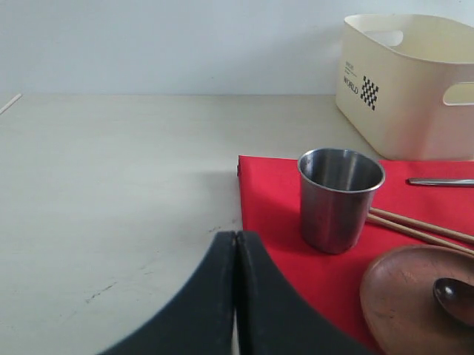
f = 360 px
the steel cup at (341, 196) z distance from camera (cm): 30
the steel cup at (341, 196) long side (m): 0.10
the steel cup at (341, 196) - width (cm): 6
